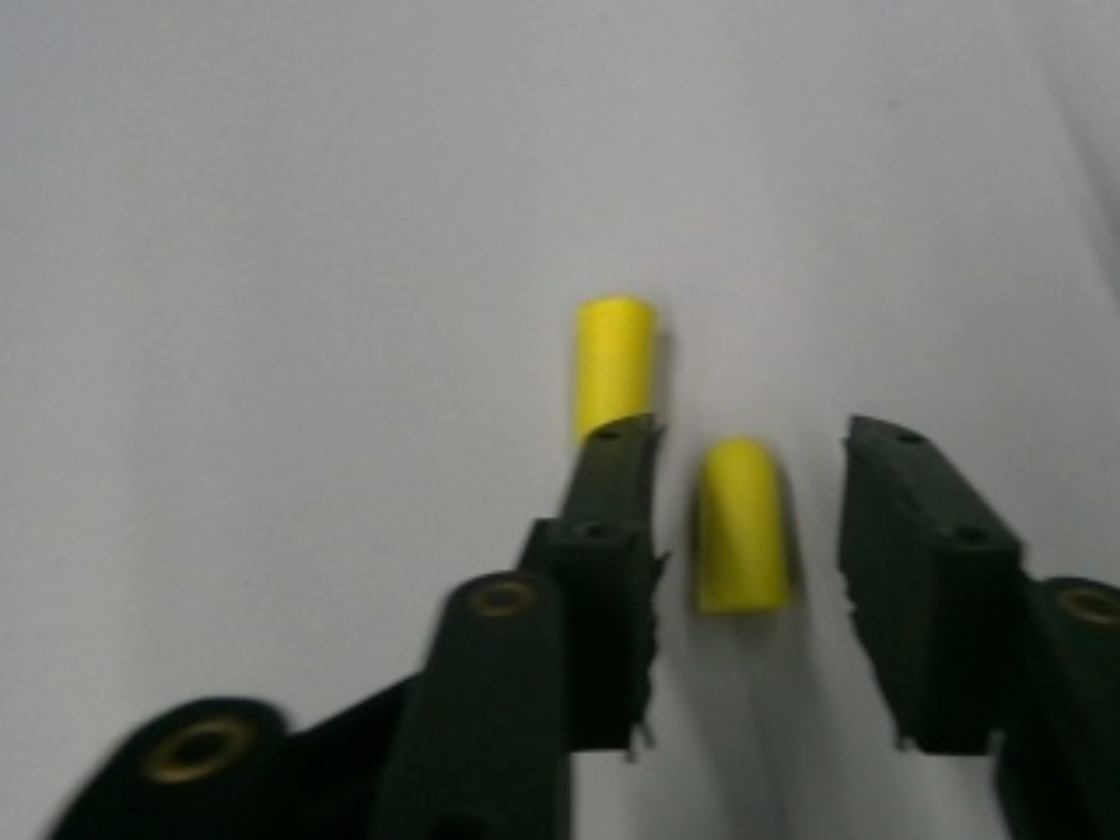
Edge to edge, the yellow earplug at (x=740, y=505) spans 0.01 meters.
The actual distance between the yellow earplug at (x=740, y=505) and the small yellow cylinder at (x=617, y=320) is close to 0.03 meters.
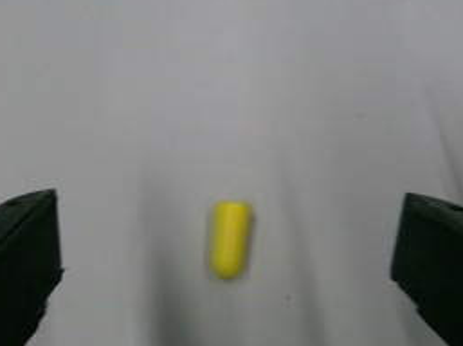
Edge to edge, the small yellow cylinder spans 0.01 meters.
